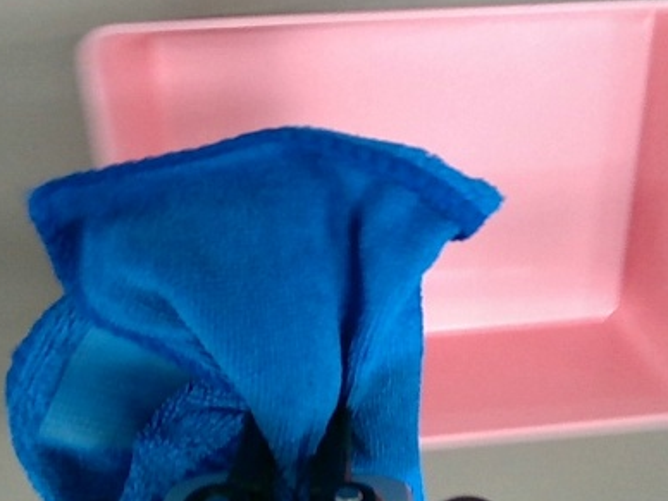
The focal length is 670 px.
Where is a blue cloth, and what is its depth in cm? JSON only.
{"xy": [240, 276], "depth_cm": 13.6}
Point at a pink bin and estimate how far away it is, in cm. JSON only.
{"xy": [615, 117], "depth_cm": 41.6}
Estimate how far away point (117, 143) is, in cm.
31.4
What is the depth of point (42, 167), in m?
0.401
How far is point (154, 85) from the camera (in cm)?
38.5
